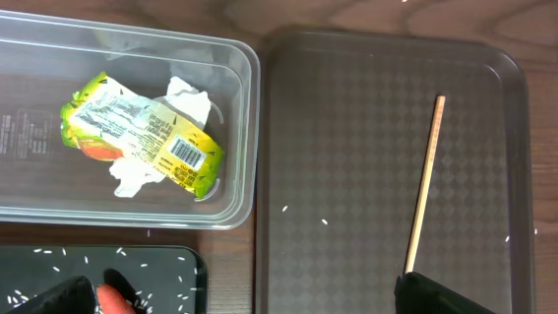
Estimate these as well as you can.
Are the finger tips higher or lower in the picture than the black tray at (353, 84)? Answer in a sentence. The finger tips are lower in the picture.
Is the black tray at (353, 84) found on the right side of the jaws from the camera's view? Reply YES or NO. YES
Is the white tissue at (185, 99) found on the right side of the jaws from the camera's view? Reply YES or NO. NO
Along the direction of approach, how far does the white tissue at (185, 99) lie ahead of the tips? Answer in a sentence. In the gripper's forward direction, the gap from the tips to the white tissue at (185, 99) measures 21.7 cm.
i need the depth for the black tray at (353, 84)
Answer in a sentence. The camera is separated from the black tray at (353, 84) by 33.8 cm.
